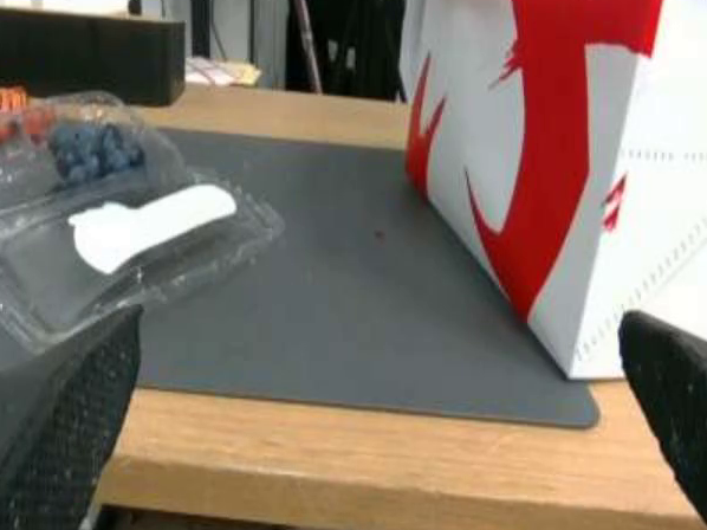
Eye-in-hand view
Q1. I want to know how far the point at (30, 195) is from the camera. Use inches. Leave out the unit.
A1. 16.9

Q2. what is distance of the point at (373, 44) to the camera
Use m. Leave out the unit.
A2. 2.003

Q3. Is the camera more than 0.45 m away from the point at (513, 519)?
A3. no

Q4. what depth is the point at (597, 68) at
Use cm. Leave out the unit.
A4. 27.1

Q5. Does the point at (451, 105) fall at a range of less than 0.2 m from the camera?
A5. no

